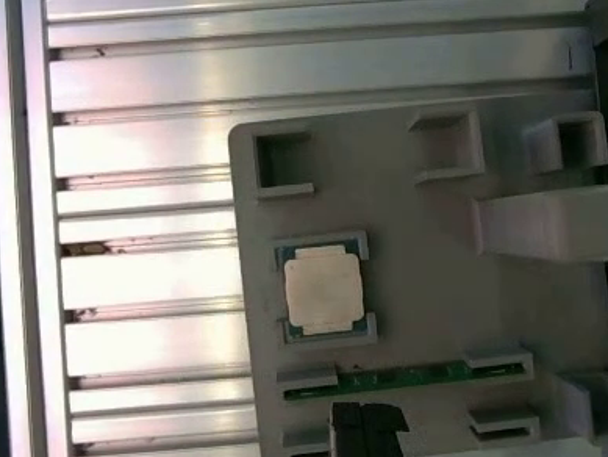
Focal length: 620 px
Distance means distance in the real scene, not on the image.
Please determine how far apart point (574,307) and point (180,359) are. approx. 0.238 m
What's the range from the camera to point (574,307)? approx. 0.369 m
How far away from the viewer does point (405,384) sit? approx. 0.356 m
